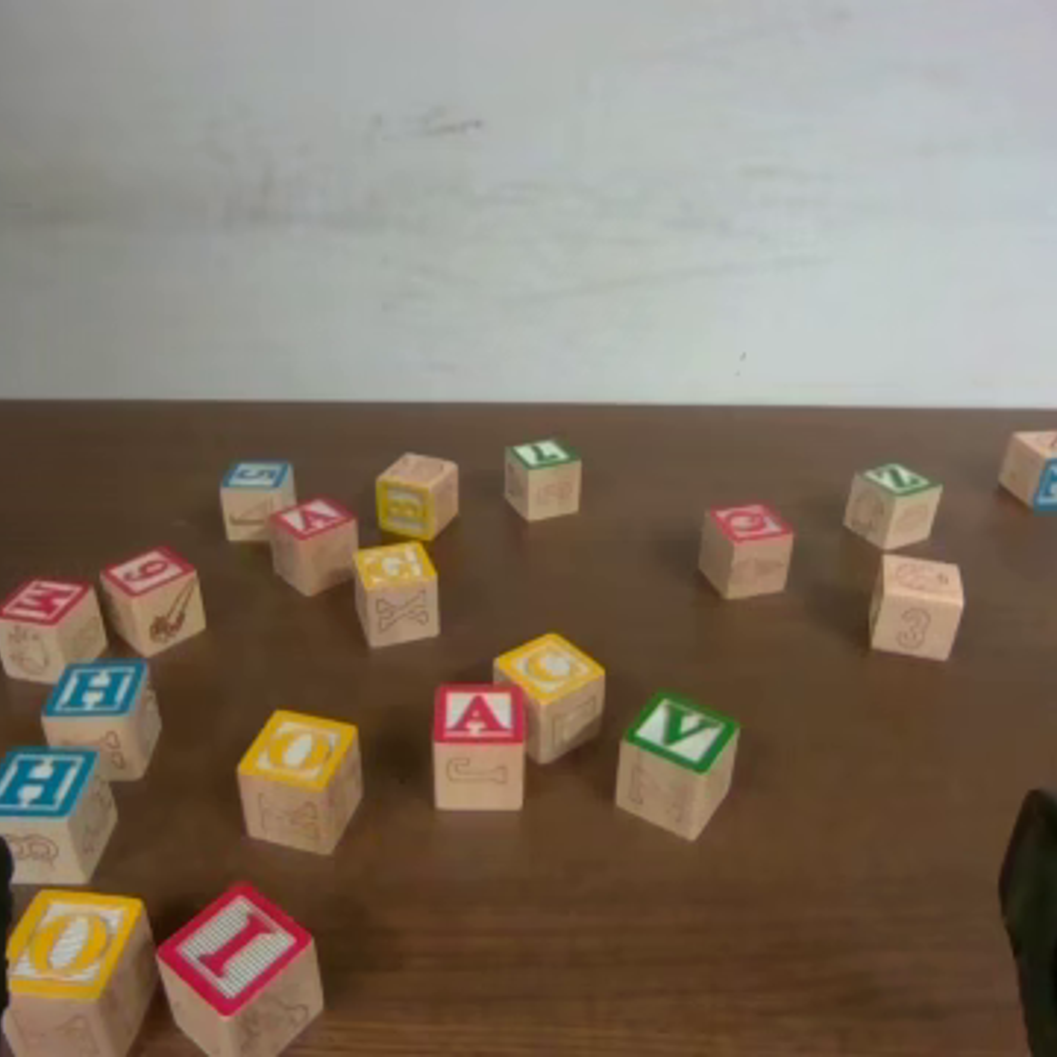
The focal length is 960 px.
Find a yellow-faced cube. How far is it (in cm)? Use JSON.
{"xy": [303, 779], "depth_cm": 29.3}
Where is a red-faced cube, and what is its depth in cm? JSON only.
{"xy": [48, 620], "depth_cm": 36.8}
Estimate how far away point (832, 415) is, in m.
0.60
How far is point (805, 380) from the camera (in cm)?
60.8
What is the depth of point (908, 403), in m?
0.61
